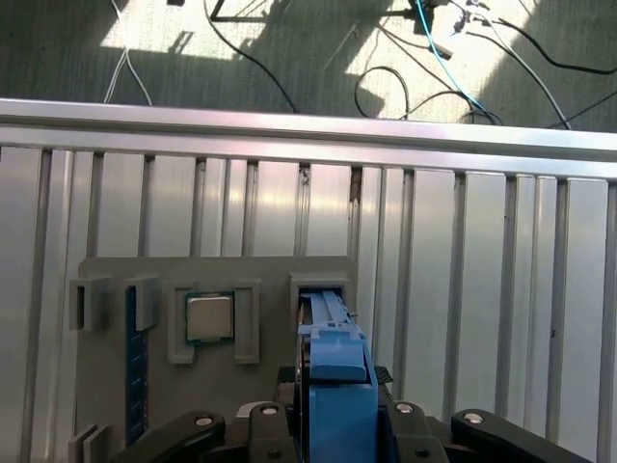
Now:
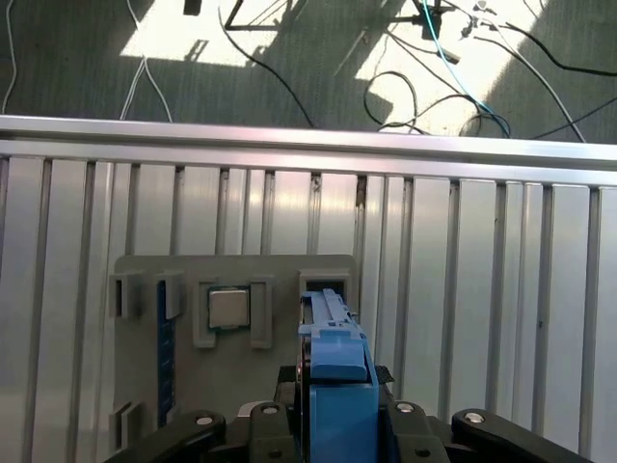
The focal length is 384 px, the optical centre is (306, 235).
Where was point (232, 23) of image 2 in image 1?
[219, 14]
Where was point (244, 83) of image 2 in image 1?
[230, 77]
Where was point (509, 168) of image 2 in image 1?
[519, 159]
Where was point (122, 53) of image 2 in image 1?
[103, 44]
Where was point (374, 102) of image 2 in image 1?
[365, 98]
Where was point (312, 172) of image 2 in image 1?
[301, 162]
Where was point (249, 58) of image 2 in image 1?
[236, 51]
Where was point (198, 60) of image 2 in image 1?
[182, 52]
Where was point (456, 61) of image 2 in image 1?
[448, 56]
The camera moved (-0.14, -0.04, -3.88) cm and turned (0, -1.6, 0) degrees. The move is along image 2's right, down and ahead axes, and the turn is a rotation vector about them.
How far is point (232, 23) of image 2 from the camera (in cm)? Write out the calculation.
In image 1: (219, 14)
Lens distortion: small
With the camera's turn undone = (219, 14) rotated by (0, 1.6, 0) degrees = (230, 15)
Parallax in y = 15 - 23 = -8 px, too small to triangulate
Estimated depth ≈ 118.5 cm
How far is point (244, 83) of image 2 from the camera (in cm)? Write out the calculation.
In image 1: (230, 77)
Lens distortion: small
With the camera's turn undone = (230, 77) rotated by (0, 1.6, 0) degrees = (241, 78)
Parallax in y = 78 - 83 = -5 px, too small to triangulate
Estimated depth ≈ 118.3 cm
